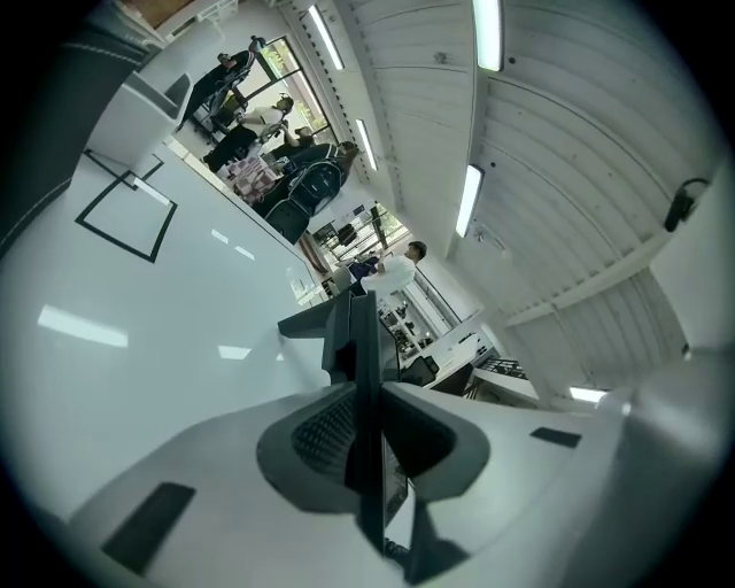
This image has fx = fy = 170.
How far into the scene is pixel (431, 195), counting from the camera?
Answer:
~2.99 m
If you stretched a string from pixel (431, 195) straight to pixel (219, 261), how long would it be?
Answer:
~3.72 m
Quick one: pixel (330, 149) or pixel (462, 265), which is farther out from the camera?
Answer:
pixel (462, 265)
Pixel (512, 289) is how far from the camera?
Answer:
~2.42 m
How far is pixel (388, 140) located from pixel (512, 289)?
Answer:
~3.61 m
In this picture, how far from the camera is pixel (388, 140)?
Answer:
~2.73 m
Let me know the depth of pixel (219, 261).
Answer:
~0.16 m
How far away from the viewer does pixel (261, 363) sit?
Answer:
~0.14 m
